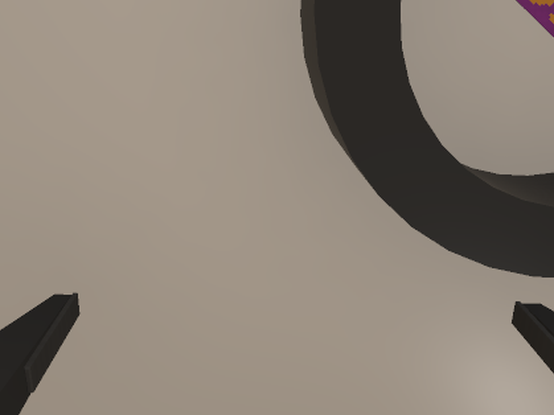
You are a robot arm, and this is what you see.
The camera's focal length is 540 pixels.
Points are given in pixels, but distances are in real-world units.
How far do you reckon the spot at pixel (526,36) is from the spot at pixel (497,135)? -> approx. 0.022 metres
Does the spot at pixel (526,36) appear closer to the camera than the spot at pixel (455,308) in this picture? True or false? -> true
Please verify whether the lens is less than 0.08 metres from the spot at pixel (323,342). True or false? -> false
